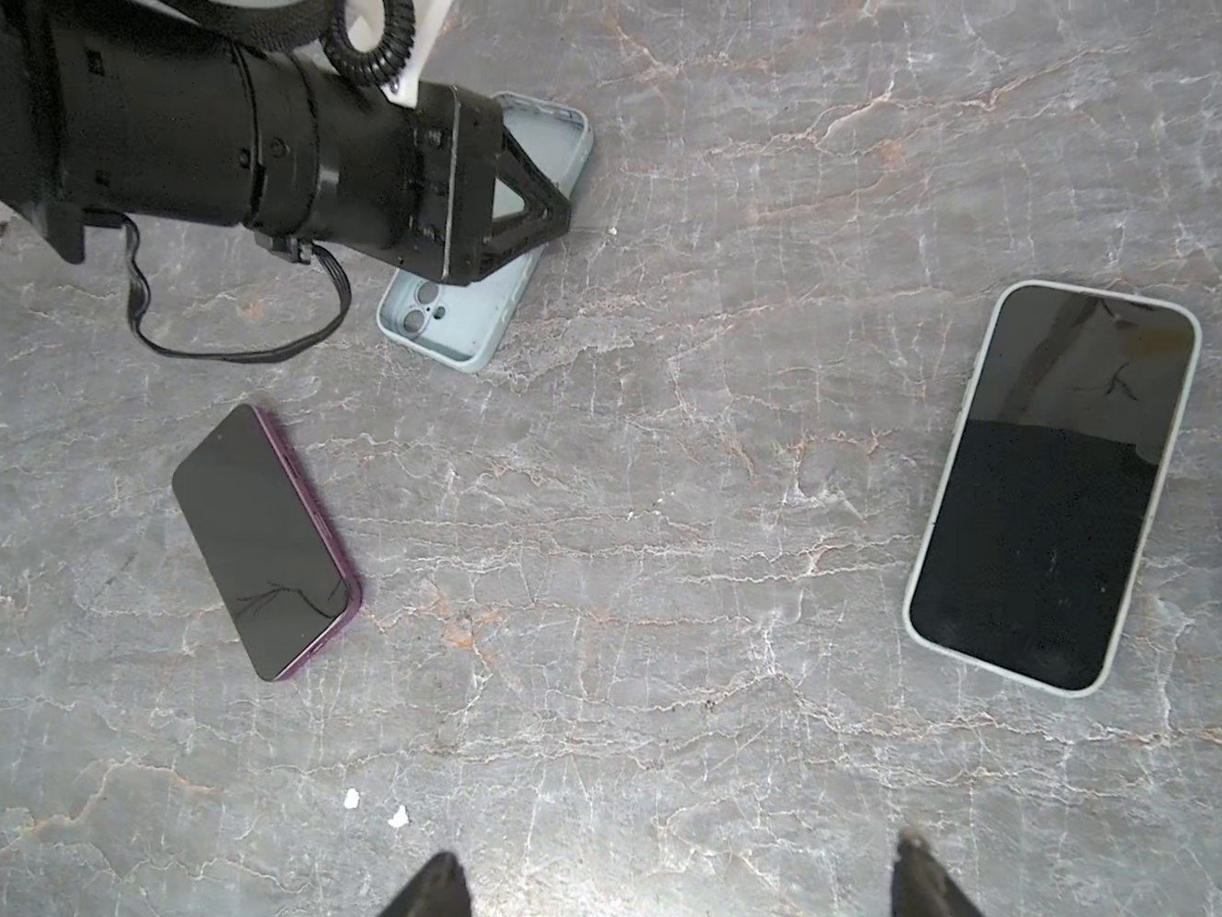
Question: If you measured the phone at [1017, 598] with a tape, what would you get along its longest side? Round it. Spell it out.
Answer: fifteen centimetres

